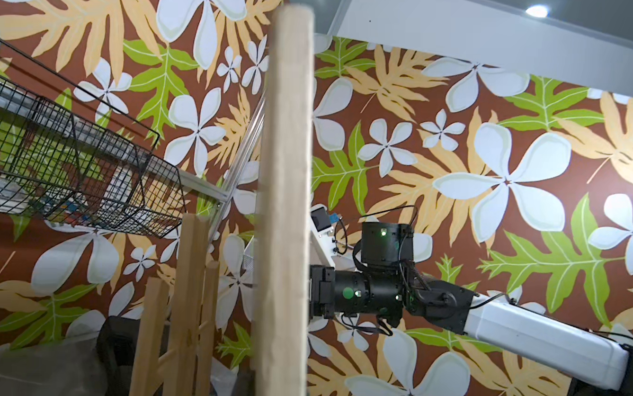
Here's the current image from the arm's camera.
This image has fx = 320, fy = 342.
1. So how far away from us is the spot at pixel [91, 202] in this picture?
53.8 centimeters
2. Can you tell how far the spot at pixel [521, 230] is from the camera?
78.1 centimeters
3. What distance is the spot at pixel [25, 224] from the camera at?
45.2 centimeters
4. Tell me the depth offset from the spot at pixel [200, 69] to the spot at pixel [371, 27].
39.7 centimeters
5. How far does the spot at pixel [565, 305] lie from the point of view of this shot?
73.8 centimeters
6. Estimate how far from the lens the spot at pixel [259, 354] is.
6.4 centimeters
